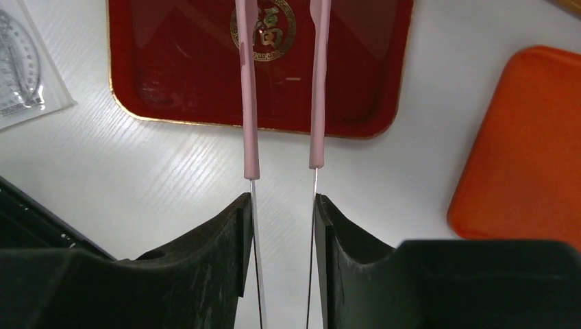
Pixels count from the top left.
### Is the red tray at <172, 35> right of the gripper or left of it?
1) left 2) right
1)

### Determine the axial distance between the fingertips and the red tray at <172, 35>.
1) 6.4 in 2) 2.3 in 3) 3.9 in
1)

